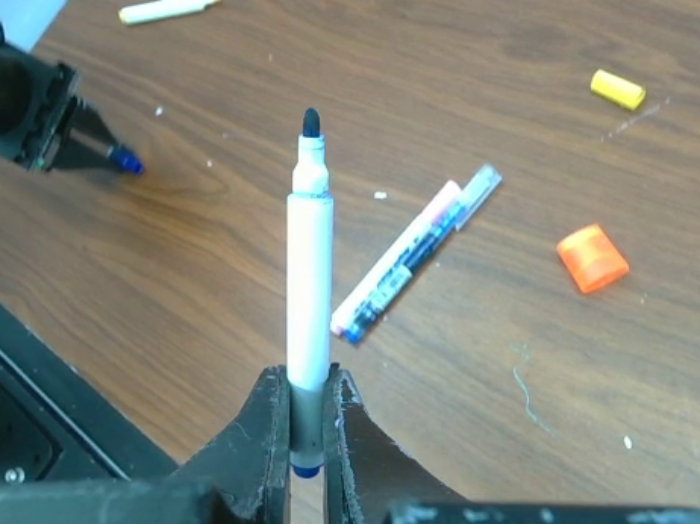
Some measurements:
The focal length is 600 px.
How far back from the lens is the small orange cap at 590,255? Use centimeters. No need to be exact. 33 cm
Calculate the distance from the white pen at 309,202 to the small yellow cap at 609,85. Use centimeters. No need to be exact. 33 cm
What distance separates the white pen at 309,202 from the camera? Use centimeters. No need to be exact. 11 cm
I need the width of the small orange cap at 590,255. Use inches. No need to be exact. 1 in
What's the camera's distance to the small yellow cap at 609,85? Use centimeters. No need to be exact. 36 cm
